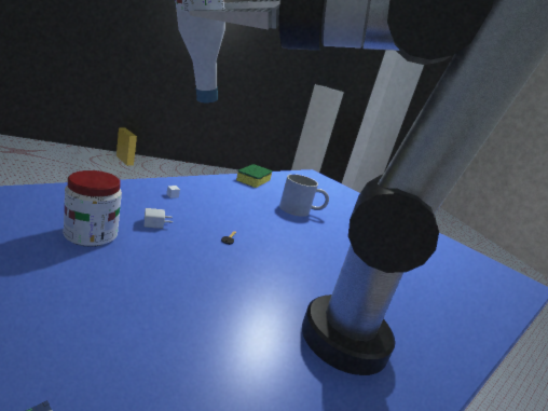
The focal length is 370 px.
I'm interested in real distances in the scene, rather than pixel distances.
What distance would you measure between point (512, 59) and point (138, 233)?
0.582 meters

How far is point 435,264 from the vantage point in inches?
33.09

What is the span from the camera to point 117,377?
1.253ft

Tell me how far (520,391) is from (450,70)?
1811 millimetres

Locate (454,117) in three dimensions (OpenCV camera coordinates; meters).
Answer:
(0.178, -0.088, 0.372)

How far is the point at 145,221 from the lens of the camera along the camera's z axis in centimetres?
66.4

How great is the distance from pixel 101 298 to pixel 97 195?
156 millimetres

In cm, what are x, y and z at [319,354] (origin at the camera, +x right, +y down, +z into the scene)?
(5.8, 19.1, 47.9)

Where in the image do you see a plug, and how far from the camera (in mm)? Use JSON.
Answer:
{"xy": [155, 218], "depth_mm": 668}

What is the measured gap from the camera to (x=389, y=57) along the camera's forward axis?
2.612 m

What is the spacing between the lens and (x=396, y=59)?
2583 millimetres

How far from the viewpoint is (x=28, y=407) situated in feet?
1.084

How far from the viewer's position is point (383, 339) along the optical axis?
1.632 ft

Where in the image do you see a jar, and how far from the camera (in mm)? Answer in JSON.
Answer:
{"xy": [92, 207], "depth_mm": 543}

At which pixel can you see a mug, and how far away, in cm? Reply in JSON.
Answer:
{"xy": [301, 195], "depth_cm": 88.3}

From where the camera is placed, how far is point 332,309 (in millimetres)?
495

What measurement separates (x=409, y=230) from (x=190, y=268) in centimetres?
34.8
